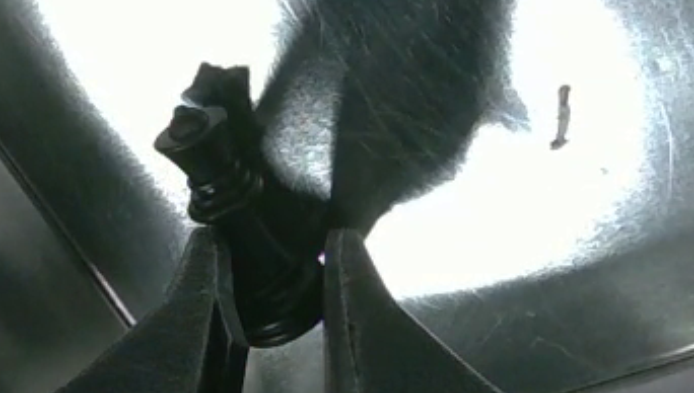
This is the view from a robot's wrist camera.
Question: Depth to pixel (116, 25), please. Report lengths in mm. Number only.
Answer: 132

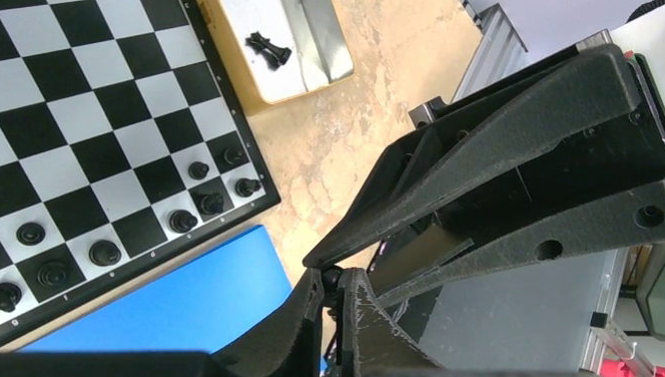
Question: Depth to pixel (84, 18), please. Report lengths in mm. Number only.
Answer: 338

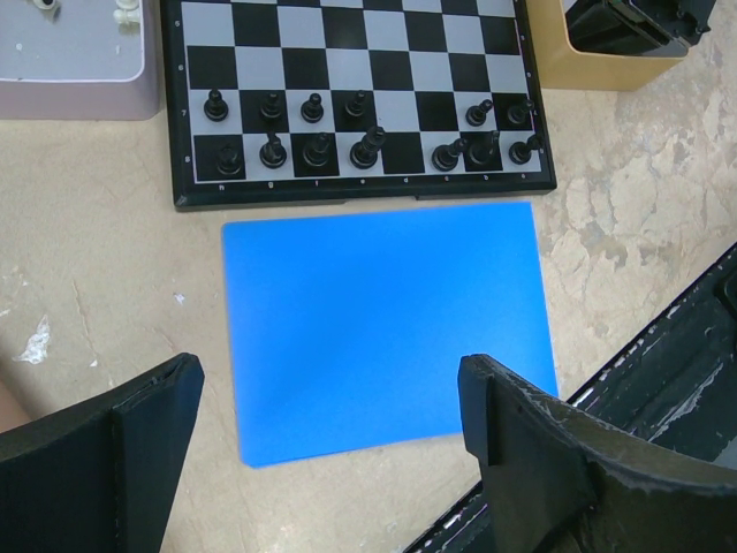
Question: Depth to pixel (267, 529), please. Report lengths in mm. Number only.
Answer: 312

